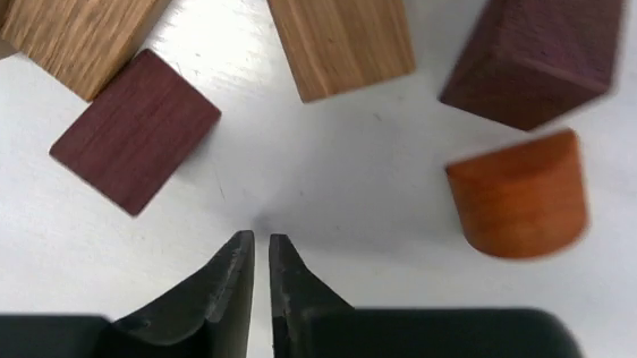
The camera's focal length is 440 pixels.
dark purple-brown block in frame ... yes
